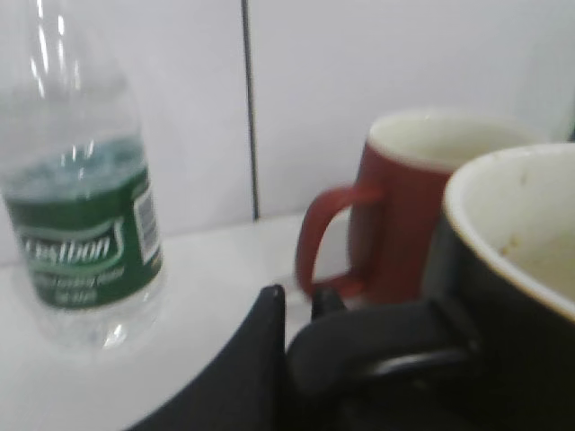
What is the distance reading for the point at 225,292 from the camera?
0.799ft

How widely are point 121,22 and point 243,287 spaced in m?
0.156

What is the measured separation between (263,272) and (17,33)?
6.57 inches

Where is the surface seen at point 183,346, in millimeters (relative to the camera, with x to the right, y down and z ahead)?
(-49, 69, 209)

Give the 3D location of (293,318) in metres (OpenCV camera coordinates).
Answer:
(0.003, 0.060, 0.224)

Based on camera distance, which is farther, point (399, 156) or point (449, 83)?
point (449, 83)

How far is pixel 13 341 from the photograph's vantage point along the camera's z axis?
21.4 cm

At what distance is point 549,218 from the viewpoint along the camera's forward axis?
111 mm

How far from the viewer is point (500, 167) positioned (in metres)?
0.103

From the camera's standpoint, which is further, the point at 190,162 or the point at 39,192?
the point at 190,162

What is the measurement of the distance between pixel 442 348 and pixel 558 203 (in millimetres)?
64

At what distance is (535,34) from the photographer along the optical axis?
32.5 cm

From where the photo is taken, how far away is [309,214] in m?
0.196

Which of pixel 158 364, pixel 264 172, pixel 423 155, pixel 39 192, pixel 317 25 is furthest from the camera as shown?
pixel 264 172

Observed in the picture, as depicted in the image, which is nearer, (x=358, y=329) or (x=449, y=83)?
(x=358, y=329)

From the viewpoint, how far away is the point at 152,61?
0.816ft

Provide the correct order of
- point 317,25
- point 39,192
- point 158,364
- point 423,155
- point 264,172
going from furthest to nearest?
point 264,172 > point 317,25 > point 423,155 > point 158,364 > point 39,192

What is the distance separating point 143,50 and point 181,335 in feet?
0.502

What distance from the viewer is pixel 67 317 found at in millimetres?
197

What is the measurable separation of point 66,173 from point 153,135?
98 millimetres

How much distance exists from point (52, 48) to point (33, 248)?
0.090 meters

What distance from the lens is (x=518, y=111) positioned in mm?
352

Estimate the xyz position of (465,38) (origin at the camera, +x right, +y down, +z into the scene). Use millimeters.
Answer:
(122, -111, 307)
